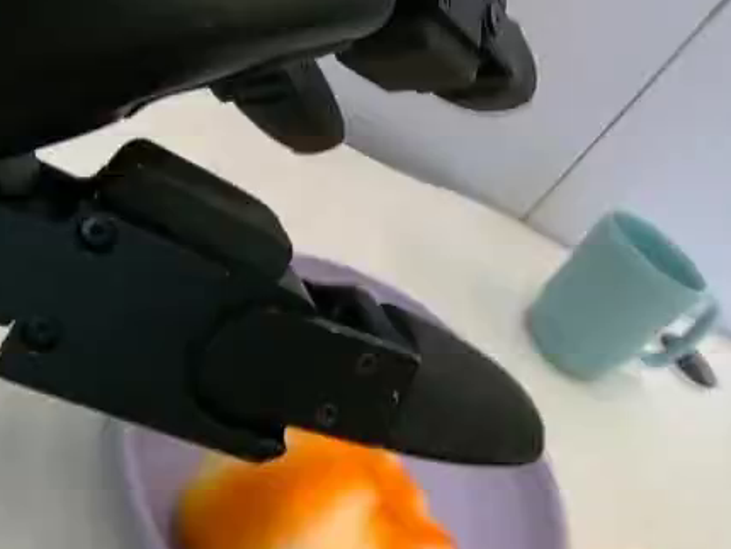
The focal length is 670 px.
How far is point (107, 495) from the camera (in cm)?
22.8
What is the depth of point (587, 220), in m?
0.611
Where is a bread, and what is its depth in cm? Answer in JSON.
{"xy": [313, 531], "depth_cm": 20.3}
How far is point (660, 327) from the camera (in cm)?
43.6
